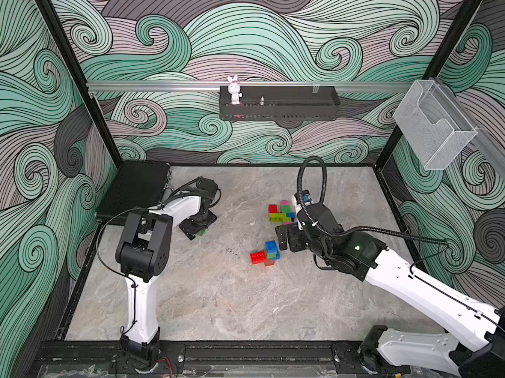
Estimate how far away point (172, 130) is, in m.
1.142
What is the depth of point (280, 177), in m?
1.199
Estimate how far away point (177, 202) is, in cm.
65.8
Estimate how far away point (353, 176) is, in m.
1.201
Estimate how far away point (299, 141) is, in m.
1.190
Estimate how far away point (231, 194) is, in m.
1.128
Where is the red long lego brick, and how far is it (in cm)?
(258, 257), 88.6 cm
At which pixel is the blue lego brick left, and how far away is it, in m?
(271, 245), 0.850 m
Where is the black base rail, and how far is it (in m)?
(313, 357), 0.764 m
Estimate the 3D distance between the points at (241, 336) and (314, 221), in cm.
46.8
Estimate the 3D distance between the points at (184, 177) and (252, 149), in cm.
32.5
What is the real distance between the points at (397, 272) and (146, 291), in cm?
48.8
